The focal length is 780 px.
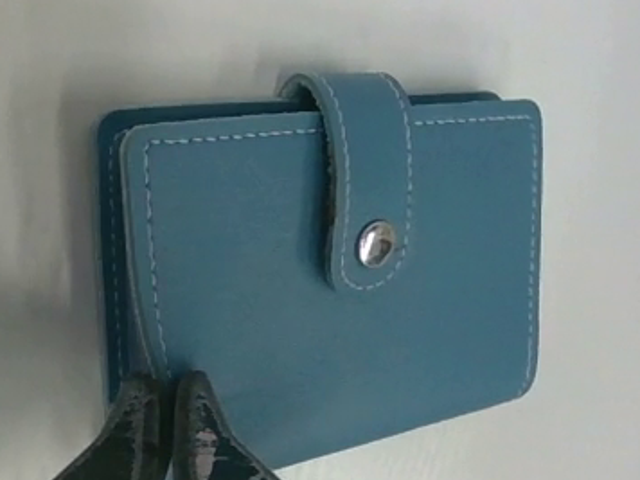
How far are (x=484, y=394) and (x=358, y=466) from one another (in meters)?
0.036

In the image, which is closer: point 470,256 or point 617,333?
point 470,256

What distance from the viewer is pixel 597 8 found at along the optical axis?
0.727 feet

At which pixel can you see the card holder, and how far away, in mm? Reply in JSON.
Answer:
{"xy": [329, 283], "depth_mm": 157}

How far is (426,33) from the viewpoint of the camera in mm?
188

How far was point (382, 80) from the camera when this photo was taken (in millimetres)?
161

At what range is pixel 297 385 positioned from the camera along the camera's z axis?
0.156 m

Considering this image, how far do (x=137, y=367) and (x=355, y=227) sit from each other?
50mm

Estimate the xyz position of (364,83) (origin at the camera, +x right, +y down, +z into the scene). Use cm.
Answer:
(0.8, -3.0, 15.8)

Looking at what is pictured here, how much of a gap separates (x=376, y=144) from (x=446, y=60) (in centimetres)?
4.6

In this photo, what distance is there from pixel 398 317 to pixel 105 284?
0.063 metres

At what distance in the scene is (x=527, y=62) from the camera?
0.209 m

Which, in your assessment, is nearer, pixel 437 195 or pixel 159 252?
pixel 159 252

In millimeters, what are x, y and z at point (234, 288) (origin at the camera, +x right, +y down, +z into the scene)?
(-16, 9, 145)

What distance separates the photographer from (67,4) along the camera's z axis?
0.135 meters

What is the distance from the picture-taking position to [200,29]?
0.498ft

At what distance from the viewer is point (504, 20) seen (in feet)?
0.662

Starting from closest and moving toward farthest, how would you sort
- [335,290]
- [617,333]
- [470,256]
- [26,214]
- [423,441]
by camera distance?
[26,214]
[335,290]
[470,256]
[423,441]
[617,333]
